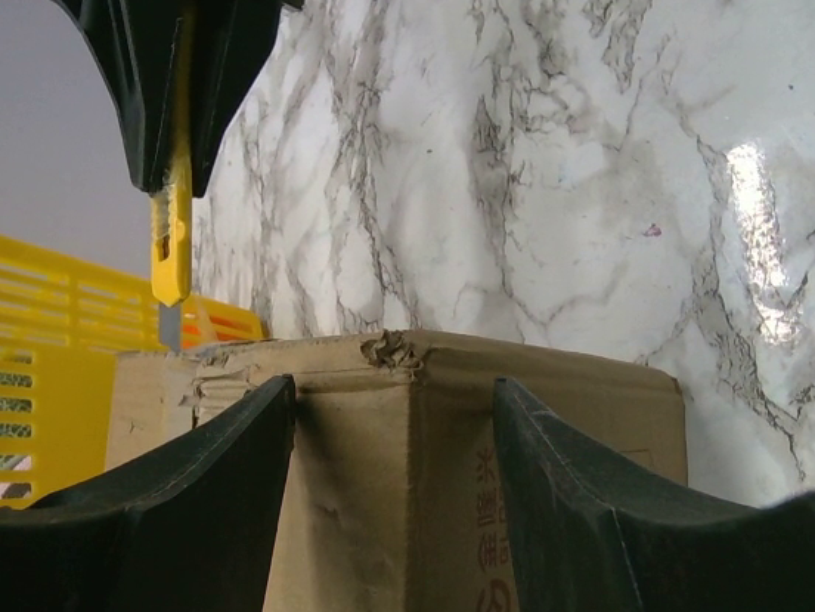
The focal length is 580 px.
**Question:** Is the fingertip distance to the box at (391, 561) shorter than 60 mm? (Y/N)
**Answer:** Y

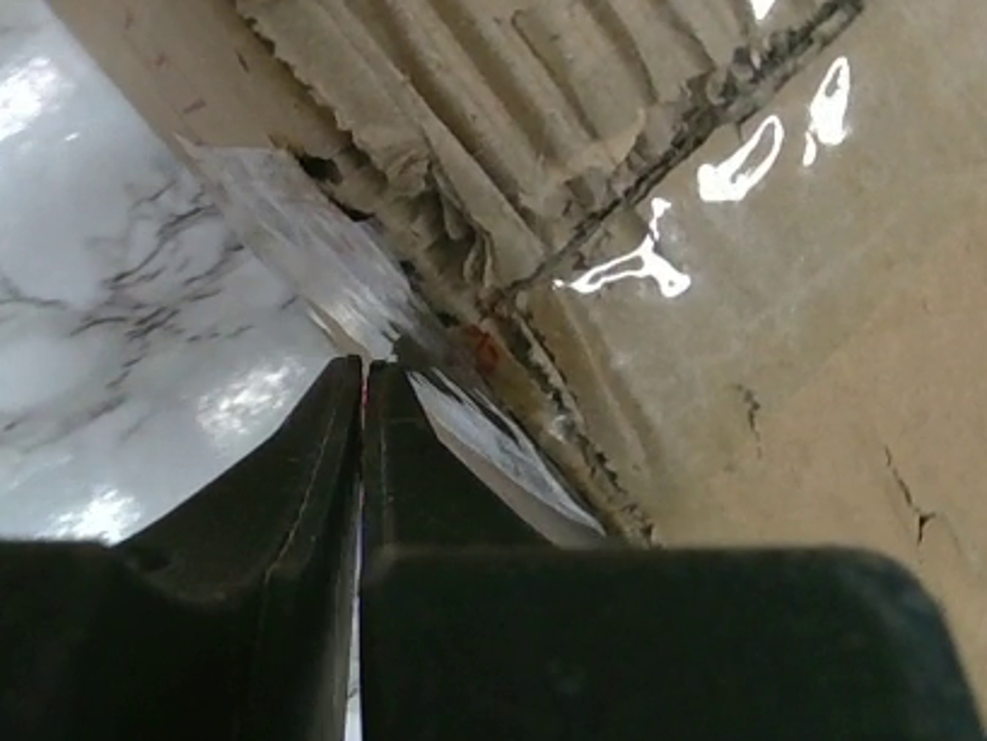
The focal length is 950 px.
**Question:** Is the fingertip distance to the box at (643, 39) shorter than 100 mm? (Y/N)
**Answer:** Y

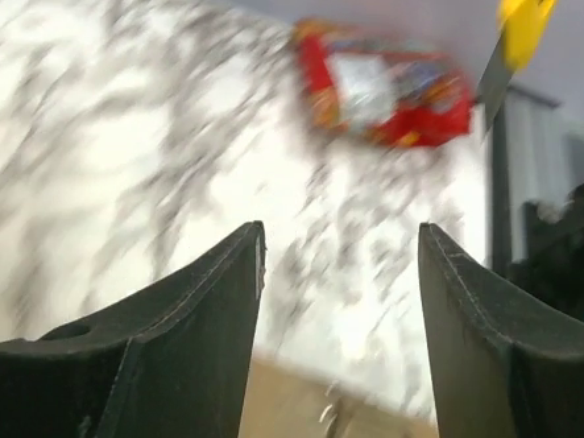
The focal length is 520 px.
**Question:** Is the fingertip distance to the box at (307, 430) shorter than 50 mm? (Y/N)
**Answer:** N

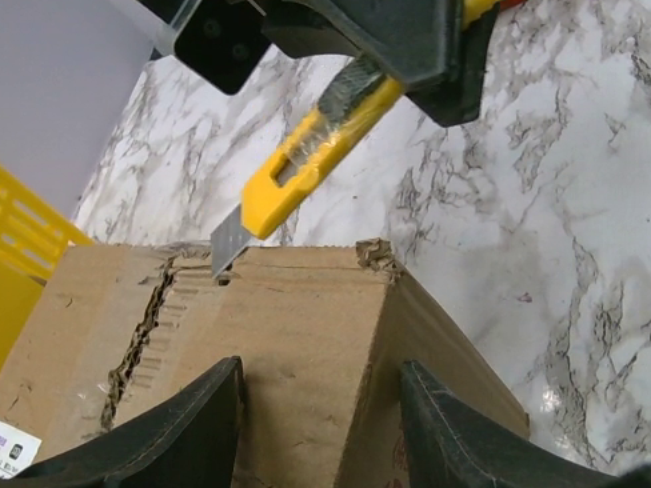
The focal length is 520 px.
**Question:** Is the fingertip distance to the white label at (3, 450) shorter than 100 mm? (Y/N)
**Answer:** N

